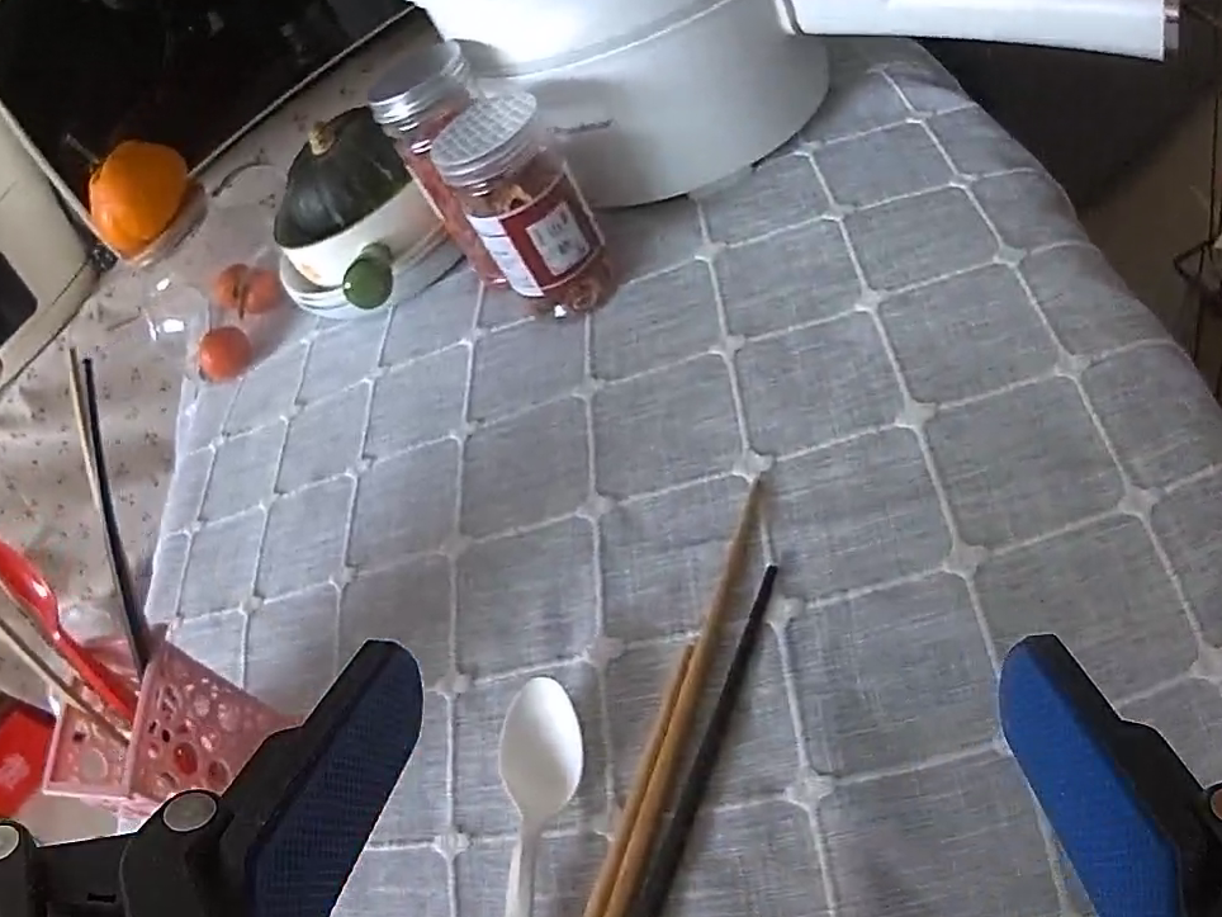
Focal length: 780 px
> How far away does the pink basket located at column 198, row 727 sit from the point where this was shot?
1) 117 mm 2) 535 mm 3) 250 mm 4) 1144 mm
3
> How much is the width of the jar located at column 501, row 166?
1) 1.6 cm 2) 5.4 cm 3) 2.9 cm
2
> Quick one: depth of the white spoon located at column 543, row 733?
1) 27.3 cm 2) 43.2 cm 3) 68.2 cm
1
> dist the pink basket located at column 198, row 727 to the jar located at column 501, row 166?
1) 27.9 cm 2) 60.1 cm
1
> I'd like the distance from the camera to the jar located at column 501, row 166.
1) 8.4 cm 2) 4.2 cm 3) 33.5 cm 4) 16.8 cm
3
